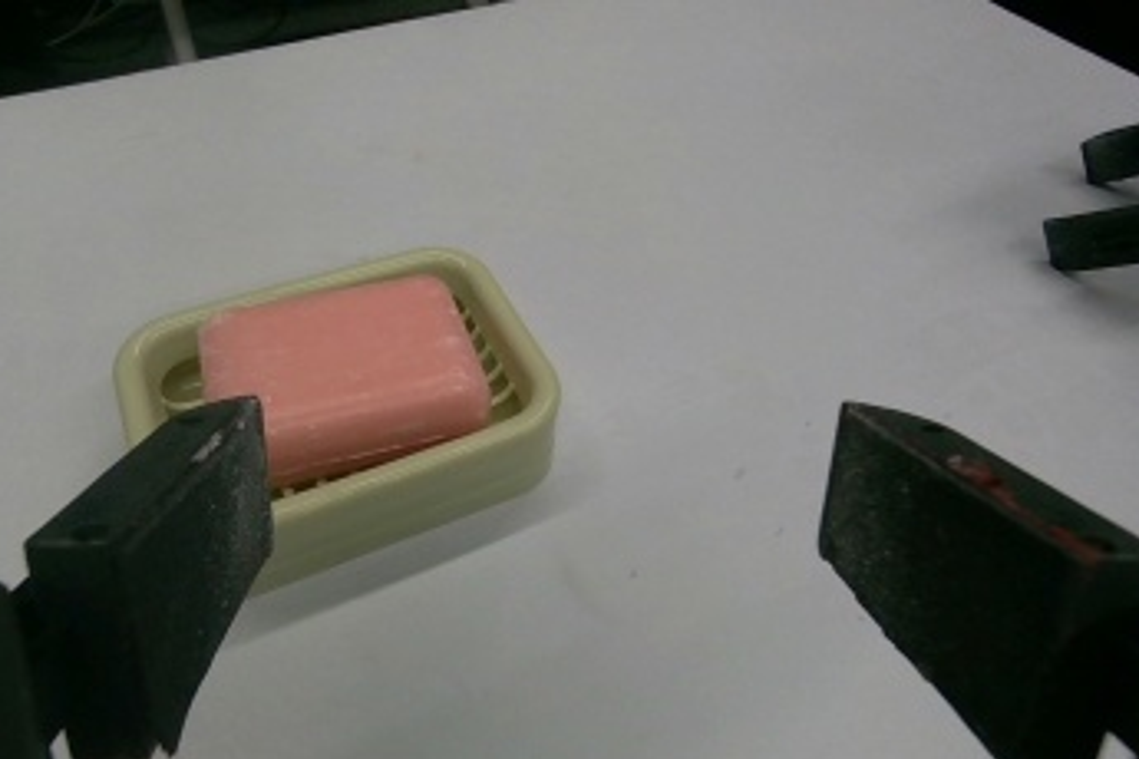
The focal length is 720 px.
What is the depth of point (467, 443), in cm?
20.1
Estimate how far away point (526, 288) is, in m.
0.285
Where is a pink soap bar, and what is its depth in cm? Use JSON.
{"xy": [354, 361], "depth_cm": 19.9}
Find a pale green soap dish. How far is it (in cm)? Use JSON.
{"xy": [345, 516], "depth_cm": 19.5}
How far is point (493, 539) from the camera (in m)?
0.219
